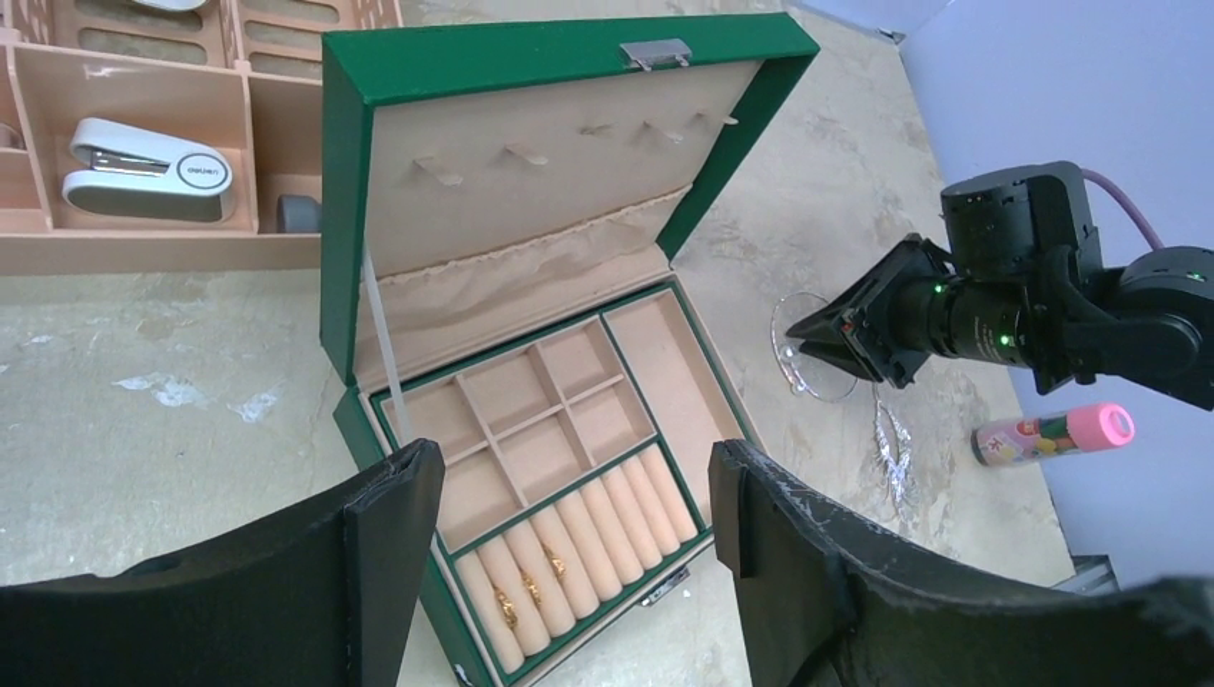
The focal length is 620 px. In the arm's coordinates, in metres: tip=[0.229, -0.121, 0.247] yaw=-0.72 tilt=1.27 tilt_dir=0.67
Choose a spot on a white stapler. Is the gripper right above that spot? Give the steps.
White stapler: pixel (158, 178)
Going straight down, the gripper lands at: (392, 537)
Gap right in the picture ≈ -0.139 m
Gap up in the picture ≈ 0.151 m
Picture right, in the arm's axes = (cos(yaw), sin(yaw)) = (cos(-0.72), sin(-0.72)) = (0.752, -0.659)
Picture up, in the arm's axes = (-sin(yaw), cos(yaw)) = (0.659, 0.752)
Move = gap right × picture right + gap up × picture up = -0.139 × (0.752, -0.659) + 0.151 × (0.659, 0.752) = (-0.005, 0.205) m
Goal = tip + move = (0.229, -0.121) + (-0.005, 0.205) = (0.224, 0.084) m
Distance to move = √((-0.005)² + 0.205²) = 0.205 m
Lined up (within 0.02 m)? 0.205 ≥ 0.02, so no
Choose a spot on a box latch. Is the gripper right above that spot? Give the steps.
Box latch: pixel (650, 53)
Going straight down, the gripper lands at: (392, 537)
Gap right in the picture ≈ 0.027 m
Gap up in the picture ≈ 0.151 m
Picture right, in the arm's axes = (cos(yaw), sin(yaw)) = (cos(-0.72), sin(-0.72)) = (0.752, -0.659)
Picture up, in the arm's axes = (-sin(yaw), cos(yaw)) = (0.659, 0.752)
Move = gap right × picture right + gap up × picture up = 0.027 × (0.752, -0.659) + 0.151 × (0.659, 0.752) = (0.120, 0.096) m
Goal = tip + move = (0.229, -0.121) + (0.120, 0.096) = (0.349, -0.025) m
Distance to move = √(0.120² + 0.096²) = 0.154 m
Lined up (within 0.02 m)? 0.154 ≥ 0.02, so no
